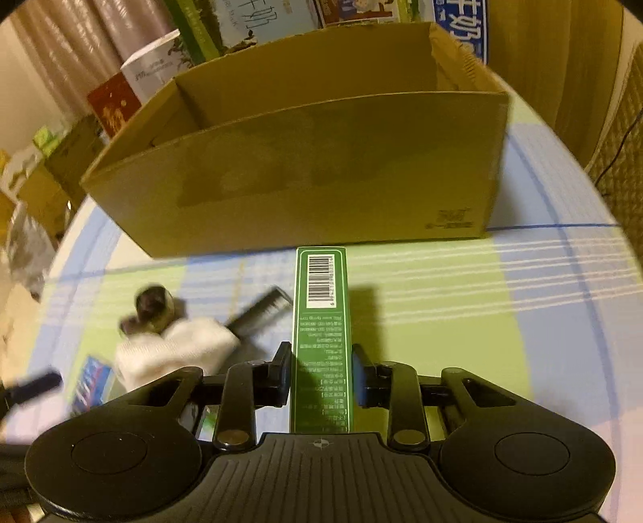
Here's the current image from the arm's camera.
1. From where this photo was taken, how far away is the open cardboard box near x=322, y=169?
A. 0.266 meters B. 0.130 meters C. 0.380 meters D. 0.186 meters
D
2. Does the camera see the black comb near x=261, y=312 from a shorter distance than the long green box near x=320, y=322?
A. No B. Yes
A
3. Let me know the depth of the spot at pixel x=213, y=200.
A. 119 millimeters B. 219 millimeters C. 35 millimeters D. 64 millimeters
B
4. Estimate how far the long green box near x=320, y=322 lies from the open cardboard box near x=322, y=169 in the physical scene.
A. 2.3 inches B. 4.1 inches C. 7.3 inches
B
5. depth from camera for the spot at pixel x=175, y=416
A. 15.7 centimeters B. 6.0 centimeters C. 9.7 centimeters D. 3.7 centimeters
B
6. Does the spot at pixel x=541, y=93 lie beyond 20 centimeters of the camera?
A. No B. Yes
B
